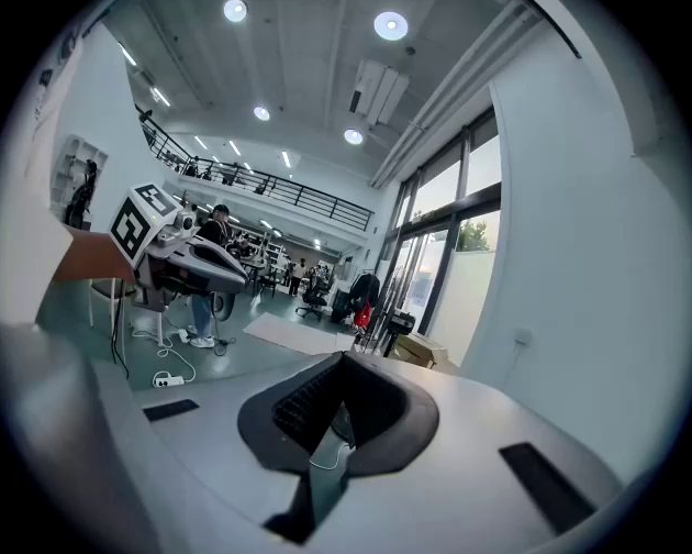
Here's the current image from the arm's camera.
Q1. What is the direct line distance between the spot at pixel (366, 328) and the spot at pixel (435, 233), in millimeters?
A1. About 2225 millimeters

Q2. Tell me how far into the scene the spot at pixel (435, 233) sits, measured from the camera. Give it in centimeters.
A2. About 252.9 centimeters

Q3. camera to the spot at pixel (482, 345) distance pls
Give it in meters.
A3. About 0.960 meters

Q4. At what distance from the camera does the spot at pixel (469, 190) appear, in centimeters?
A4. About 188.5 centimeters

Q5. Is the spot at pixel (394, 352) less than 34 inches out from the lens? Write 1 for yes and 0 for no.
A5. 0

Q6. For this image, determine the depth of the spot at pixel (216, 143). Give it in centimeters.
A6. About 378.6 centimeters

